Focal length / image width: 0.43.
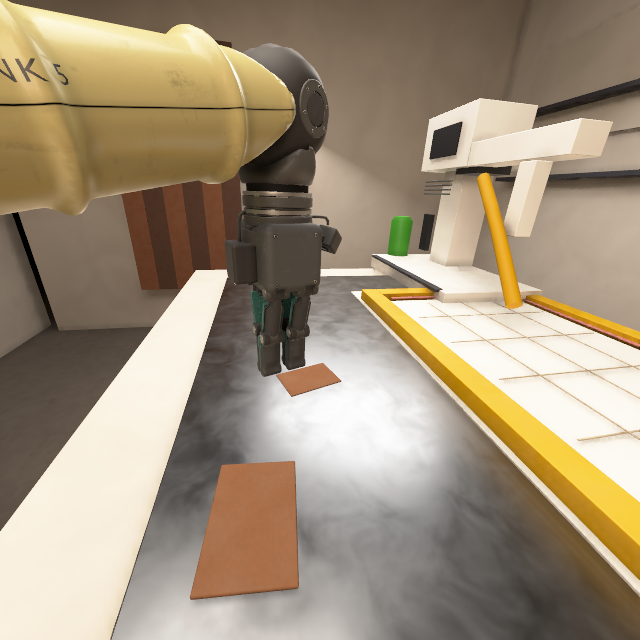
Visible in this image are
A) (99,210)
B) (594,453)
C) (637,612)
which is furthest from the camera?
(99,210)

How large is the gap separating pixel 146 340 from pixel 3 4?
659 millimetres

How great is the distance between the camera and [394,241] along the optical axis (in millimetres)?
1403

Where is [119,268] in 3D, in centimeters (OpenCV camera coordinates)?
(-152.5, -39.2, 222.8)

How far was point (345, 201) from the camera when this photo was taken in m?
2.364

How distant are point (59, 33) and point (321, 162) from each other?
2.366 meters

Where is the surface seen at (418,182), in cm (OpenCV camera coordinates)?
(81.4, -113.6, 242.0)

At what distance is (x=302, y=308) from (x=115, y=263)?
2483mm

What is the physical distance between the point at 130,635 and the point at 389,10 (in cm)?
292.5

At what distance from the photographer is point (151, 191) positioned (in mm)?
1999

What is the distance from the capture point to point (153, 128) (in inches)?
5.61

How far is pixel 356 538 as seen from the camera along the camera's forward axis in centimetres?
29.0

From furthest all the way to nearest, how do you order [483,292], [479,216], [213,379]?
[479,216], [483,292], [213,379]

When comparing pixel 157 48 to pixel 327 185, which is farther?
pixel 327 185

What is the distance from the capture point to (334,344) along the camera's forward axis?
0.665 meters

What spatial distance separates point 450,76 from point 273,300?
2786 millimetres

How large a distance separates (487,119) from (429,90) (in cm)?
163.8

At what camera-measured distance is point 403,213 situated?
249.7cm

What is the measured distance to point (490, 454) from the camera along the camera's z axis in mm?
393

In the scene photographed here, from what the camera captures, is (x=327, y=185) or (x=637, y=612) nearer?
(x=637, y=612)

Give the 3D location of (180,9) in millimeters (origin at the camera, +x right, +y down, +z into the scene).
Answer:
(-830, -1847, 1743)

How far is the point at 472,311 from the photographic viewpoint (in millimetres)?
849

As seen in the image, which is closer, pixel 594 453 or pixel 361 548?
pixel 361 548
